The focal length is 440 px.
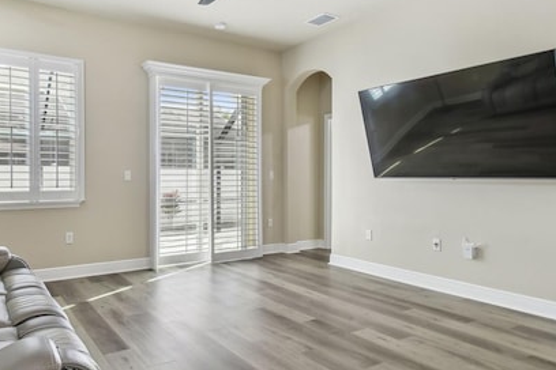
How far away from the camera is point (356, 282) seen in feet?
15.6

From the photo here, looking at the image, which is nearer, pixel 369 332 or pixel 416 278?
pixel 369 332

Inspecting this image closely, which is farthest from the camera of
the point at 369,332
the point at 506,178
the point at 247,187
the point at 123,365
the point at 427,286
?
the point at 247,187

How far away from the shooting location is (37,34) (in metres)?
4.55

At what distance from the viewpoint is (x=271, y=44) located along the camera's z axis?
6.17m

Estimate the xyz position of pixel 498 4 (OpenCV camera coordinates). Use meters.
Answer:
(1.94, -1.60, 3.98)

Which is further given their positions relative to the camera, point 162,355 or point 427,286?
point 427,286

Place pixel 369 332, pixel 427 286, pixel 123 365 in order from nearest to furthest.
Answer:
pixel 123 365 < pixel 369 332 < pixel 427 286

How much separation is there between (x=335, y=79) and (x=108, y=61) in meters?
2.81

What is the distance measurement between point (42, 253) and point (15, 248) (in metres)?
0.28

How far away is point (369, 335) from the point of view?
318cm

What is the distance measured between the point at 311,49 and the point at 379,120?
1902 mm

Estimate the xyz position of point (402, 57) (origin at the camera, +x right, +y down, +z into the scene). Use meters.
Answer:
(1.33, -1.37, 4.78)

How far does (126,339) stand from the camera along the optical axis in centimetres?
302

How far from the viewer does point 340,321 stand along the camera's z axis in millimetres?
3466

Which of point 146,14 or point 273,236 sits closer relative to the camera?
point 146,14

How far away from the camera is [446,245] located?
14.5 feet

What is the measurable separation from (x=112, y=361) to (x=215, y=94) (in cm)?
388

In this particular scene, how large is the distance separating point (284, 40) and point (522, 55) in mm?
3092

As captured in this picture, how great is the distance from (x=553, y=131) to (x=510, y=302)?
1521 millimetres

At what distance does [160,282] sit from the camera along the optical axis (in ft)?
15.4

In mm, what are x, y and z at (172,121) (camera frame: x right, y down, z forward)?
(-1335, -796, 5404)

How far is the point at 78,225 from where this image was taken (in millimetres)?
4826
